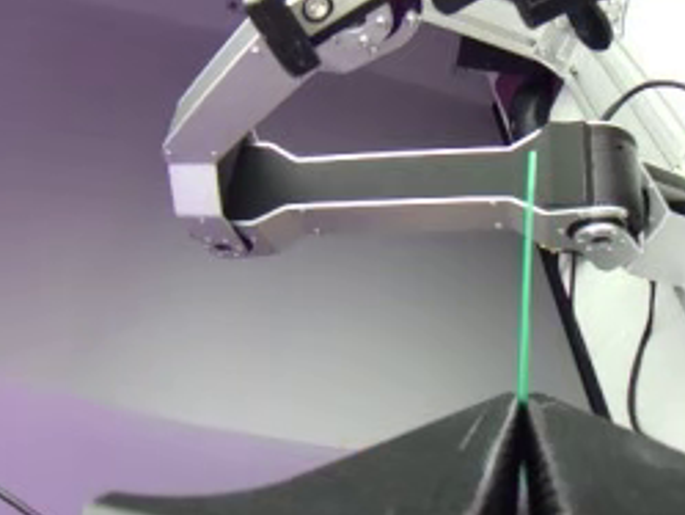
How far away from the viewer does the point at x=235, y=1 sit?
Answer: Roughly 270.1 cm.
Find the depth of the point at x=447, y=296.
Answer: Roughly 194.8 cm from the viewpoint.
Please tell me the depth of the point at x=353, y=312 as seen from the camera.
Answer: It's 180.5 cm away.
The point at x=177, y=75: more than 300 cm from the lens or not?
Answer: no
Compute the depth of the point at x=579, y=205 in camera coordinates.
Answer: Looks like 35.8 cm.
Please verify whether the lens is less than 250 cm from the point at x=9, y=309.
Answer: yes
